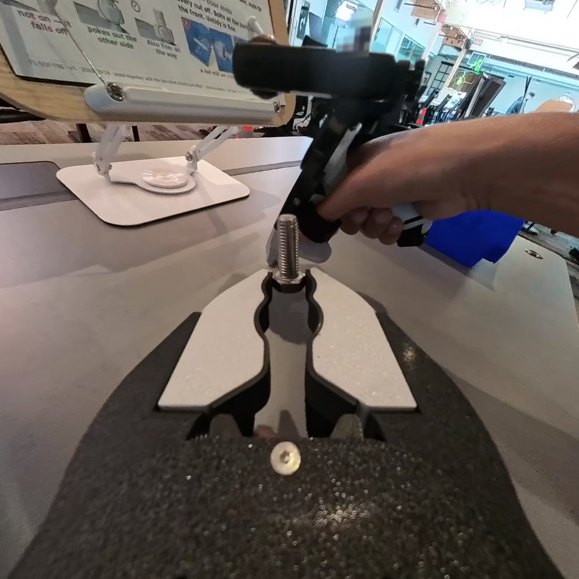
Looking through the camera, the spot at pixel (117, 101) is about 19.0 cm away.
Looking through the camera, the spot at pixel (107, 141) is about 27.4 cm away.
Looking through the camera, the spot at pixel (254, 427) is about 16.8 cm away.
Looking through the camera, the spot at pixel (216, 283) is about 25.4 cm away.
